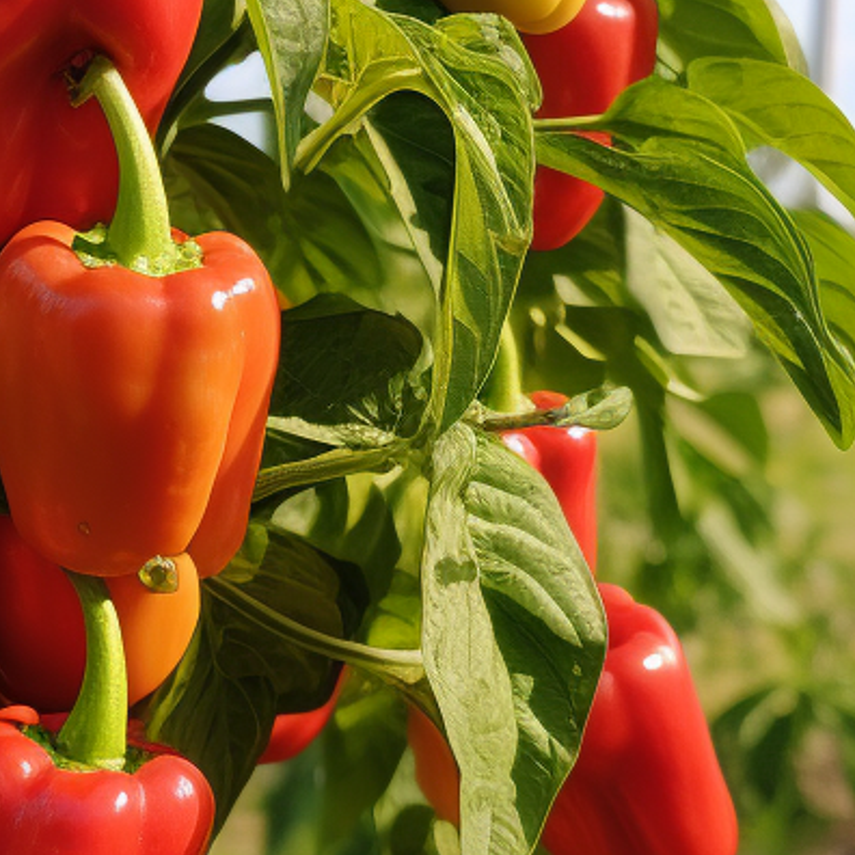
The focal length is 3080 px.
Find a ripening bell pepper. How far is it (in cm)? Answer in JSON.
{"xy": [26, 5], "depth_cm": 66.7}
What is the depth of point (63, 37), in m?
0.674
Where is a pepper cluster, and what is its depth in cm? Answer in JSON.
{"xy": [85, 586], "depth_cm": 69.9}
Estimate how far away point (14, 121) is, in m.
0.679
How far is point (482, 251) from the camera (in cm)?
65.9
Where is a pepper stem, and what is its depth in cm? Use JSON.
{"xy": [137, 178], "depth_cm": 66.6}
